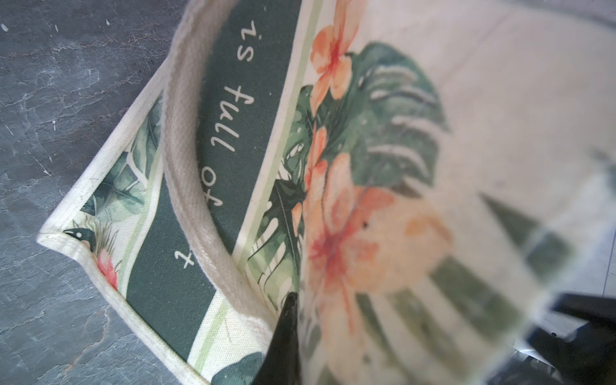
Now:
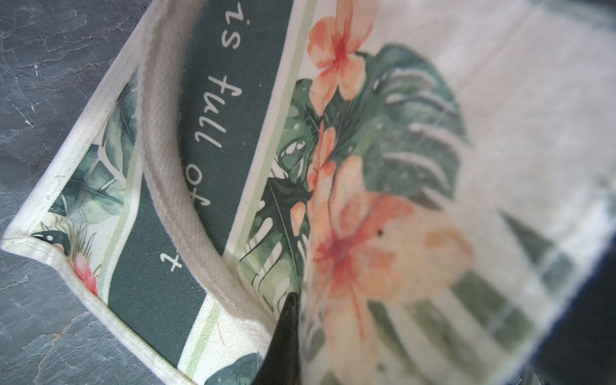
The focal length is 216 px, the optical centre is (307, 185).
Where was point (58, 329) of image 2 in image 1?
[69, 359]
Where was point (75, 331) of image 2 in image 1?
[85, 361]
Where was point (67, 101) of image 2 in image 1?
[81, 151]
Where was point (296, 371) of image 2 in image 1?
on the gripper
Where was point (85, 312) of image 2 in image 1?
[94, 343]
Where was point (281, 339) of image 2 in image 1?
on the gripper
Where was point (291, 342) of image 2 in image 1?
on the gripper
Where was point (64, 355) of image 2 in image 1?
out of view
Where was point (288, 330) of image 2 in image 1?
on the gripper
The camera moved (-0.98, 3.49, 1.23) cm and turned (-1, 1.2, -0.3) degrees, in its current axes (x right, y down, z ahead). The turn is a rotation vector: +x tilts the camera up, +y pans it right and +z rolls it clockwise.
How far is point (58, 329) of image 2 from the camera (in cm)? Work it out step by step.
Same point in image 1: (69, 359)
Lens distortion: small, but non-square pixels can throw off triangulation
Estimated depth ≈ 22.0 cm
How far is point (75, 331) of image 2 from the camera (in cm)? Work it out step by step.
Same point in image 1: (85, 361)
Lens distortion: small, but non-square pixels can throw off triangulation
Estimated depth ≈ 22.7 cm
